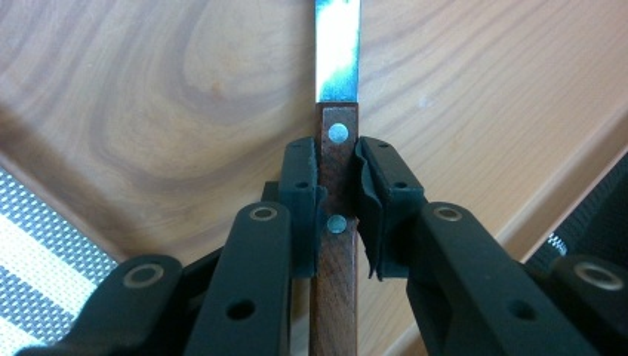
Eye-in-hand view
- Work out how far the brown riveted wooden handle at (336, 245) is from the camera's viewpoint. (in cm)
- approx. 9.6cm
- For my depth test, please say which of point (125, 60) and point (504, 70) is the farther object.
- point (504, 70)
- Tell me the distance between the camera and point (393, 270). (in cm)
- approx. 8.3cm
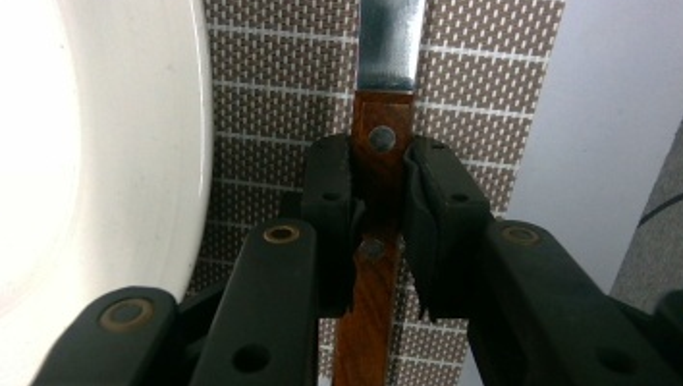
- Work out how far the white plate at (53, 149) is from the camera's viewpoint. (in cm)
- approx. 10.6cm
- For my depth test, please say which of point (510, 369) and point (653, 68) is the farther object.
- point (653, 68)
- Tell me the distance between the camera and point (519, 8). (in cm)
- approx. 8.6cm
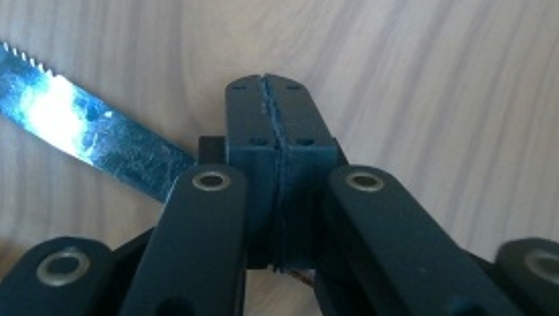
- Work out how far point (96, 88) is from the camera's viewpoint. (in cm)
- approx. 10.4cm
- Tell me the distance between the camera and the knife at (19, 94). (in cm)
- approx. 10.0cm
